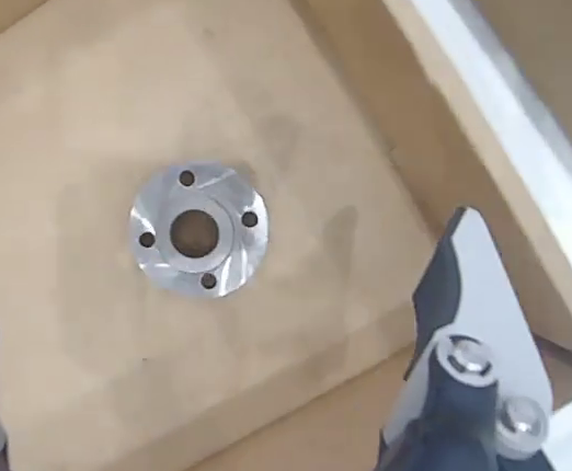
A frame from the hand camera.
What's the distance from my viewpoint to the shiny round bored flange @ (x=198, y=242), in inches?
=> That's 7.8 in.
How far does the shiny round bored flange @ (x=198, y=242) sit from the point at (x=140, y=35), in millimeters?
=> Just about 88 mm.
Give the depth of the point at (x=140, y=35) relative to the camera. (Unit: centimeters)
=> I'd estimate 20.1 cm.
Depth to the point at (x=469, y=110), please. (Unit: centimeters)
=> 15.1 cm from the camera.
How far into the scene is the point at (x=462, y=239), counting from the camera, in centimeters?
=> Its depth is about 11.3 cm.
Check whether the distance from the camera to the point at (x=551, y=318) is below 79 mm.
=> no
